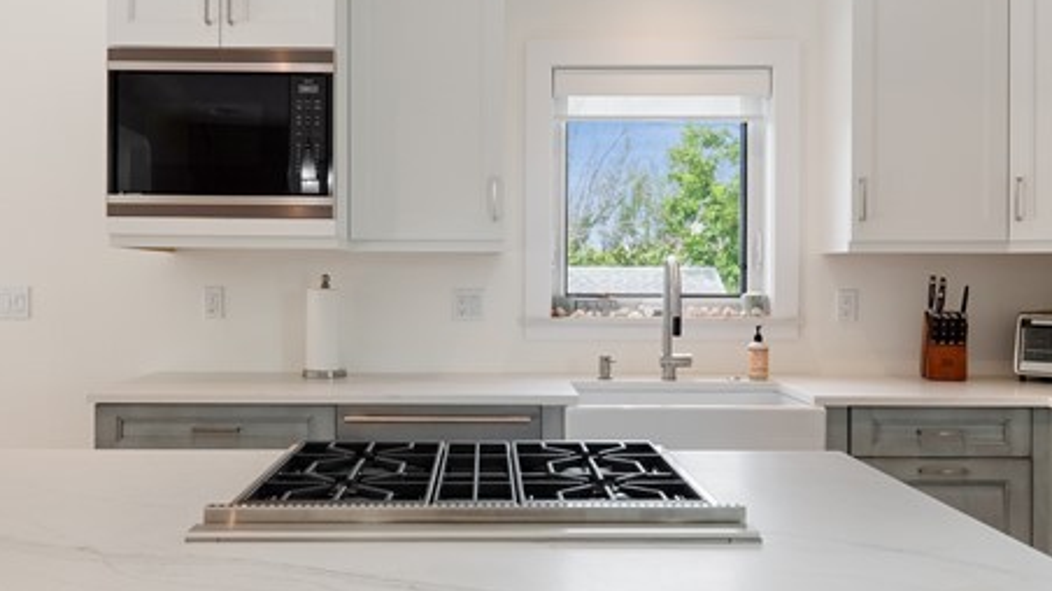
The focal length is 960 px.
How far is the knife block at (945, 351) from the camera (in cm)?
338.0
